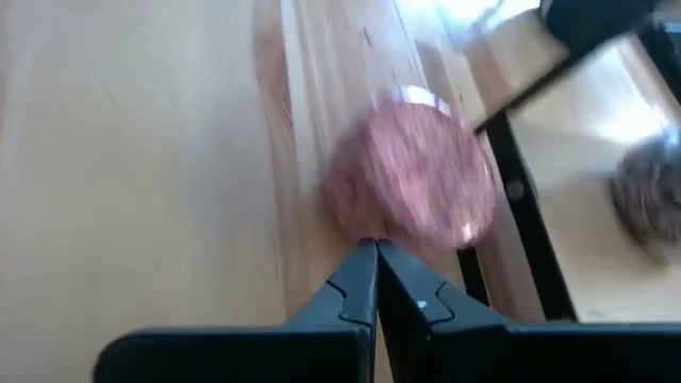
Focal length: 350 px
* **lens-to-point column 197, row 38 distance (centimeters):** 14
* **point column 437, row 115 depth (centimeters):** 13
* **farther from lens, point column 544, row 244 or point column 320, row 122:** point column 320, row 122
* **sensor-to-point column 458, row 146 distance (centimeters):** 13
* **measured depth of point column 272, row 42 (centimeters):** 16
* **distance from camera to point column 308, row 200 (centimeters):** 14
